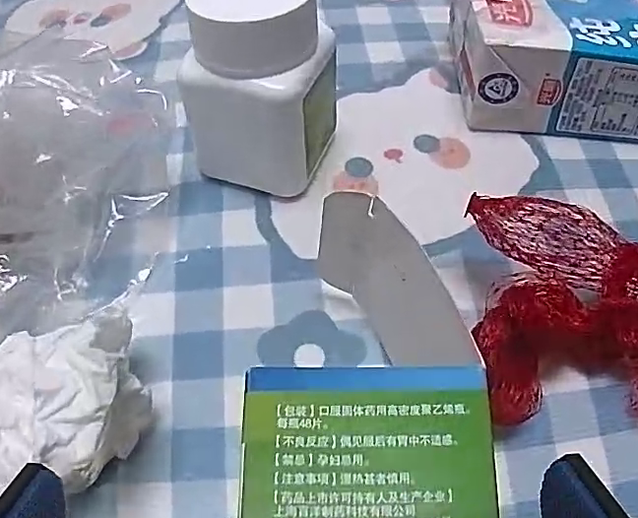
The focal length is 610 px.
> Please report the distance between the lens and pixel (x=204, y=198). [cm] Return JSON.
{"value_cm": 20.2}
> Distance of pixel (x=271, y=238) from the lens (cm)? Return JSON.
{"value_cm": 19.2}
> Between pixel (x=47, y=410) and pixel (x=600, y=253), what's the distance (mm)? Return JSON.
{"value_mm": 144}
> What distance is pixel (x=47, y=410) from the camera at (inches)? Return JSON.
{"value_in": 4.5}
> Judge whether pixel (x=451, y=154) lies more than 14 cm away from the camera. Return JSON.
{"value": true}
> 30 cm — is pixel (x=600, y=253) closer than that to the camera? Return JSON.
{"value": true}
